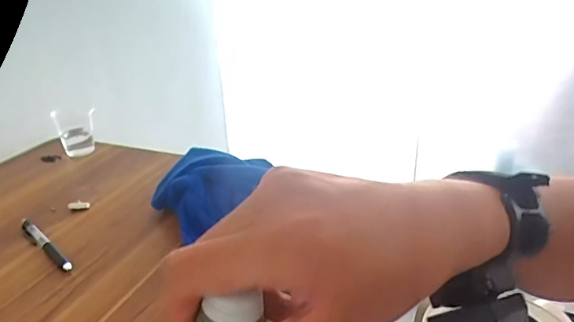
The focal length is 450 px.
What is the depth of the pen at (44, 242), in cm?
55.1
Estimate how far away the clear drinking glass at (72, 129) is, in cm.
82.5
